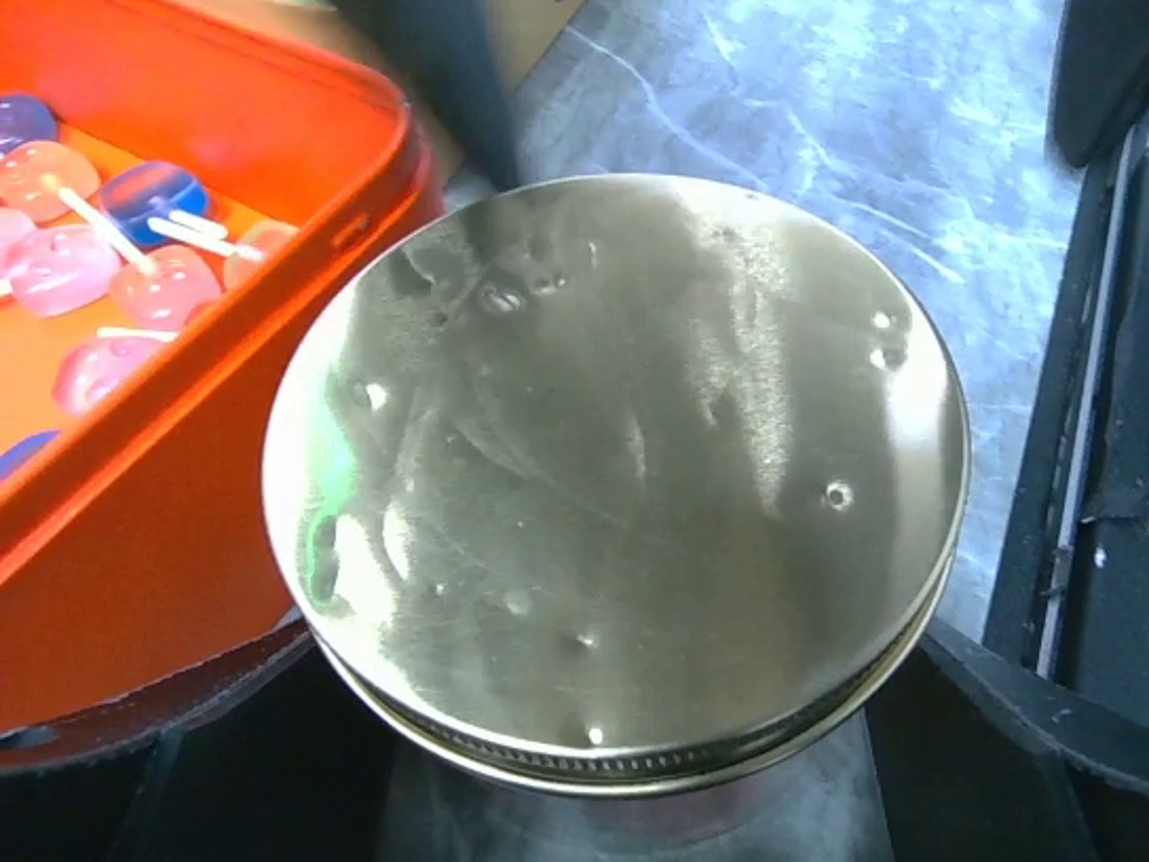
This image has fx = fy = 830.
The orange tray seen at (x=138, y=571) and the gold-lidded jar seen at (x=617, y=459): which of them is farther from the lens?

the orange tray

What's the minimum gripper opening that fits around the gold-lidded jar seen at (x=617, y=459)?

77 mm

